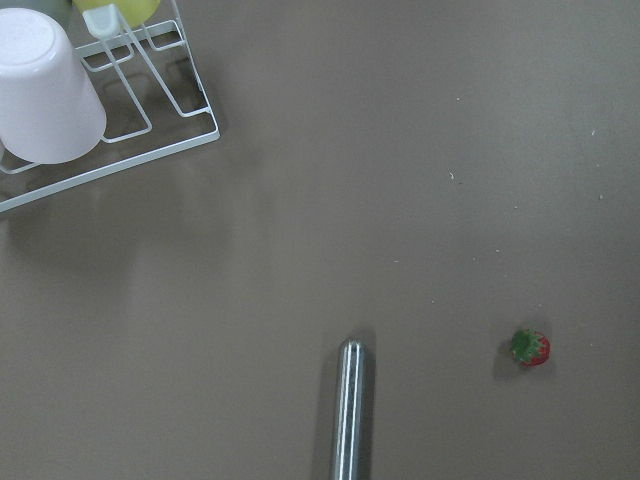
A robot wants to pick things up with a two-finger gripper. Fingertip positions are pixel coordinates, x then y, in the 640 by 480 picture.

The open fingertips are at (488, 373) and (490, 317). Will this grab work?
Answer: No

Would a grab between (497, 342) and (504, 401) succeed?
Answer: No

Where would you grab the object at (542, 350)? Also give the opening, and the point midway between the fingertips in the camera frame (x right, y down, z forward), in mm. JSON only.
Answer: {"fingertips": [[520, 319], [529, 377]], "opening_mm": 51, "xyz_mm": [183, 95, 417]}

